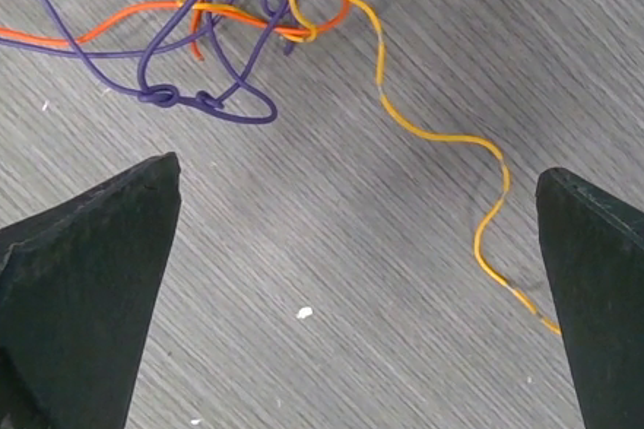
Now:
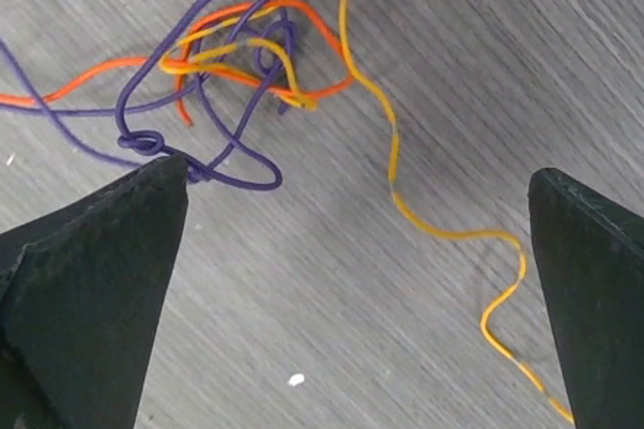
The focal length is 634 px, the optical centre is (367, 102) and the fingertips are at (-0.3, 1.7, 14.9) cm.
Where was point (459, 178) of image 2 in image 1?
[450, 111]
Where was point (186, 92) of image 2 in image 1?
[199, 35]
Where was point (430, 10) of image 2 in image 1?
out of view
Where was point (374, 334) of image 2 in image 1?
[376, 266]
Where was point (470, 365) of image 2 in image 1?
[468, 294]
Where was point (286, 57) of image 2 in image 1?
out of view
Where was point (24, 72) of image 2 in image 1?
[60, 18]
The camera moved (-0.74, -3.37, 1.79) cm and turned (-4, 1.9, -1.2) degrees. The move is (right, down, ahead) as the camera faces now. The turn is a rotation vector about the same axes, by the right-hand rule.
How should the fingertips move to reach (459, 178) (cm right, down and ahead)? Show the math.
Match in image 1: (450, 111)
Lens distortion: small
Corrected for the turn = (450, 111) rotated by (4, -1.9, 1.2) degrees = (429, 68)
Parallax in y = 68 - 178 = -110 px
Pixels from centre = 68 - 102 = -34 px
Depth = (focal length * move down - pixels from centre * move ahead) / parallax = (634 * (-3.37) - (-34) * 1.79) / (-110) = (-2136.58 - (-60.86)) / (-110) = -2075.72 / (-110) = 18.9 cm
Right of the camera = (x - centre x) * depth / focal length = (459 - 367) * 18.9 / 634 = 2.7 cm
Down from the camera = (y - centre y) * depth / focal length = (178 - 102) * 18.9 / 634 = 2.3 cm
From the fingertips = (right, down, depth) - fingertips = (2.7, 2.3, 18.9) - (-0.3, 1.7, 14.9) = (3.0, 0.6, 4.0) cm
Between the fingers? no
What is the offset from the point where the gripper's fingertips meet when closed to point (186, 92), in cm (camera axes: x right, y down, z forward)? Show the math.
Match in image 1: (199, 35)
Lens distortion: small
Corrected for the turn = (199, 35) rotated by (4, -1.9, 1.2) degrees = (176, -15)
Parallax in y = -15 - 92 = -107 px
Pixels from centre = -15 - 102 = -117 px
Depth = (focal length * move down - pixels from centre * move ahead) / parallax = (634 * (-3.37) - (-117) * 1.79) / (-107) = (-2136.58 - (-209.43)) / (-107) = -1927.15 / (-107) = 18.0 cm
Right of the camera = (x - centre x) * depth / focal length = (186 - 367) * 18.0 / 634 = -5.1 cm
Down from the camera = (y - centre y) * depth / focal length = (92 - 102) * 18.0 / 634 = -0.3 cm
From the fingertips = (right, down, depth) - fingertips = (-5.1, -0.3, 18.0) - (-0.3, 1.7, 14.9) = (-4.8, -2.0, 3.1) cm
Between the fingers? no
